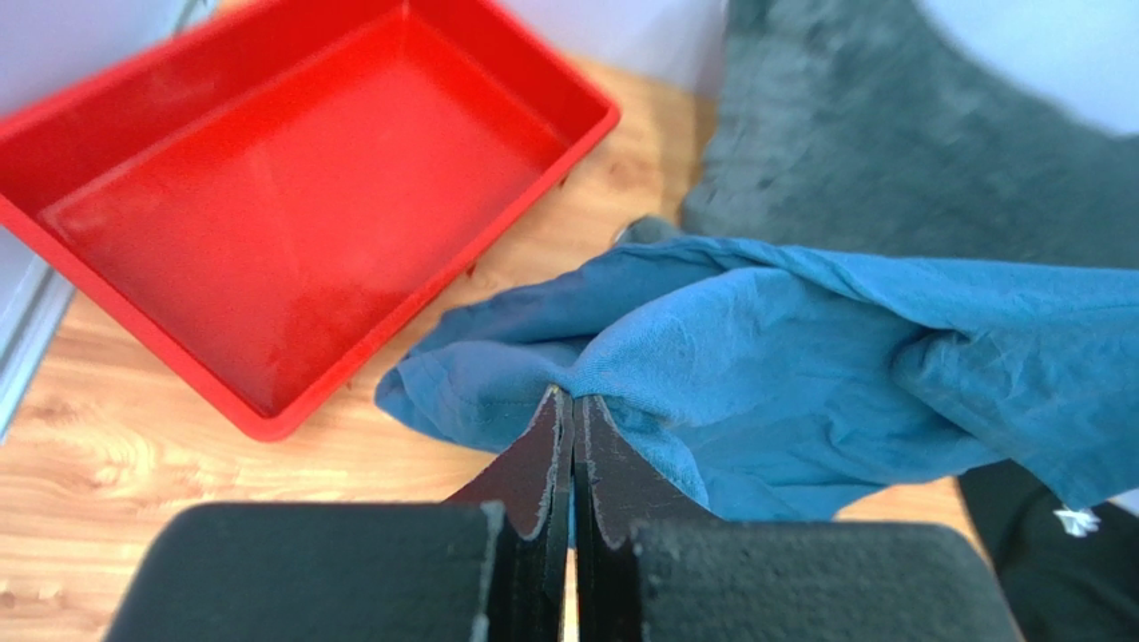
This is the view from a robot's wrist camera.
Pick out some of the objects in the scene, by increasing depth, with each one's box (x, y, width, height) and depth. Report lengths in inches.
1. red plastic tray: [0, 0, 619, 440]; 19.9 in
2. gray cloth: [683, 0, 456, 268]; 20.1 in
3. black cloth: [960, 461, 179, 181]; 22.3 in

